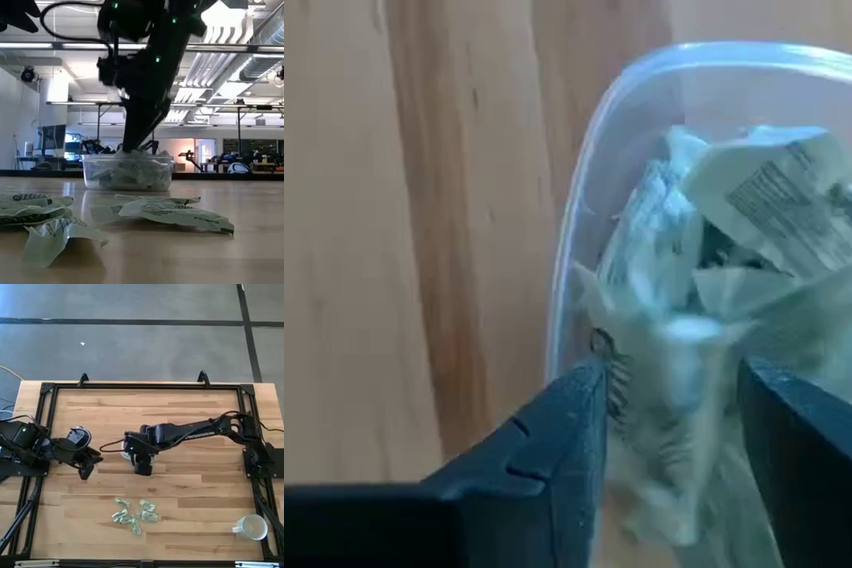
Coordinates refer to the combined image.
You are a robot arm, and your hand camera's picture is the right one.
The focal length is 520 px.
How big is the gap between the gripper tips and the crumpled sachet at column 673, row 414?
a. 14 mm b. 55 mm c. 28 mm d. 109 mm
a
